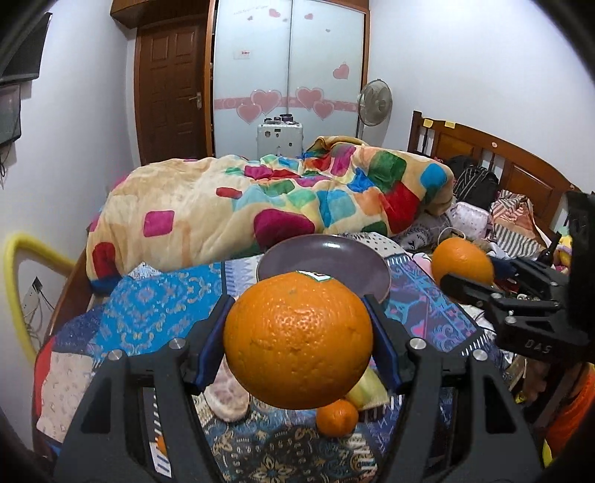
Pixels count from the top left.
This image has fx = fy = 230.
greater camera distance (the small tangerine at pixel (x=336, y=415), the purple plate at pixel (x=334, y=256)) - the purple plate
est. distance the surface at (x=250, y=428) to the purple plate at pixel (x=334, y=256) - 11.4 inches
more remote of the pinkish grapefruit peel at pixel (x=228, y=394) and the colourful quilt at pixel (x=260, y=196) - the colourful quilt
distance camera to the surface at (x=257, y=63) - 61.3 inches
